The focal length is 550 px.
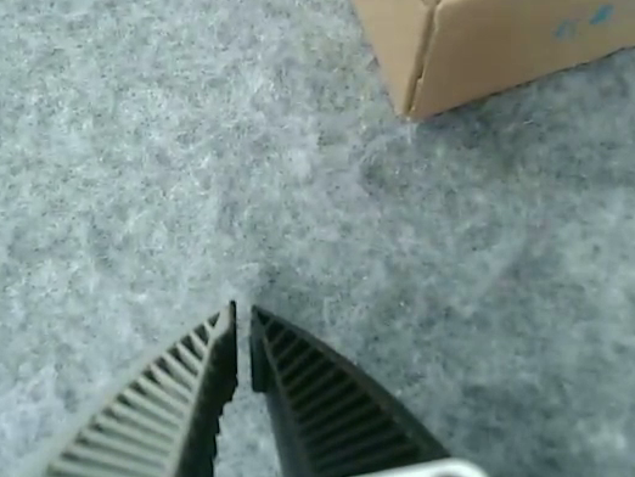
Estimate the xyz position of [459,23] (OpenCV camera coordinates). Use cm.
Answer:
(3.2, -4.8, 12.5)

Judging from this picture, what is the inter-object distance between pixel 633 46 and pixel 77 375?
0.19m

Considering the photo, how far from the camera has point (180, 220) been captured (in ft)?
0.54

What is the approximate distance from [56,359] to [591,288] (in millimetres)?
149

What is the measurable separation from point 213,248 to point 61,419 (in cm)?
6.3

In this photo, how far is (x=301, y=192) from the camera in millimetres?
163

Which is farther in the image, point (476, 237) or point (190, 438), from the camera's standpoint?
point (476, 237)

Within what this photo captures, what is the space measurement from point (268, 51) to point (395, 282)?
0.280ft

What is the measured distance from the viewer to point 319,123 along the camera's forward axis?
0.554 ft

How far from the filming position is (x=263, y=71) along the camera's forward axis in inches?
6.91

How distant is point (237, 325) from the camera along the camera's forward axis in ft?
0.50

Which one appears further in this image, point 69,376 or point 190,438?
point 69,376

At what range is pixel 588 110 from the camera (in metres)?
0.16

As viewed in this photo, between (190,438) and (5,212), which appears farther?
(5,212)

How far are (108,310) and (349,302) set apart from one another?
0.230 ft

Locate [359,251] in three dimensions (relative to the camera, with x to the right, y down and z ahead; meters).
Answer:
(0.012, 0.004, 0.157)

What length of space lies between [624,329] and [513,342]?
2.8 centimetres

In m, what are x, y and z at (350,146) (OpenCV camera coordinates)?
(0.010, -0.028, 0.166)

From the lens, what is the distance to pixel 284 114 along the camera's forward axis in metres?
0.17

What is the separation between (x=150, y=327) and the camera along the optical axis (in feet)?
0.51

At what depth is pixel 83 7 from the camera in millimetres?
188
